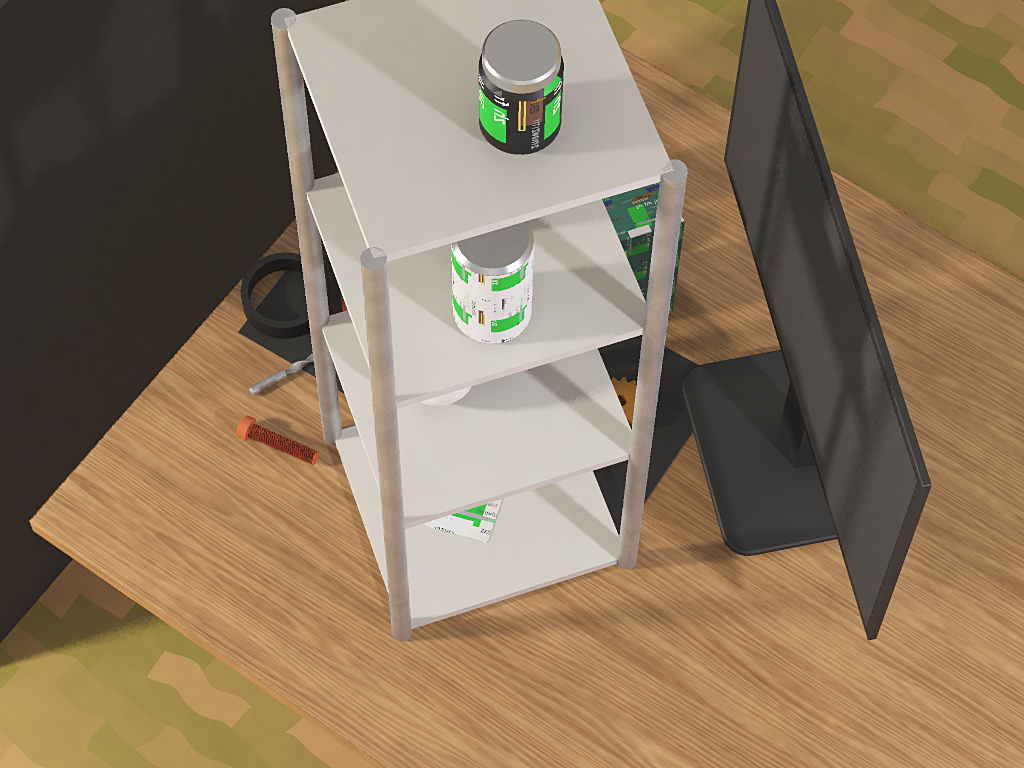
Compare the depth of the jar and the drill bit; which is closer to the camera?
the jar
Can you estimate how far the jar at (520, 87) is from the bolt at (275, 440)? A rough figure will do. Write numbers in words.
eighty-five centimetres
would the jar be more than 10 centimetres across
Yes or no?
no
